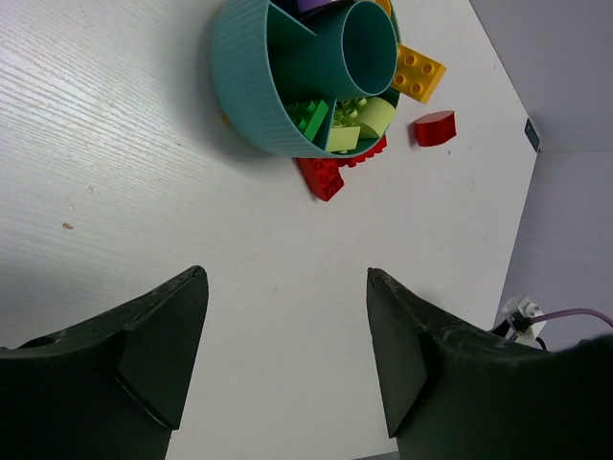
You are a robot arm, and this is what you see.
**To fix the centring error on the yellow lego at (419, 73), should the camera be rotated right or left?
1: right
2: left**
1

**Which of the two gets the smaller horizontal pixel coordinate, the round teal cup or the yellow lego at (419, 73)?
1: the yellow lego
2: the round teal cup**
2

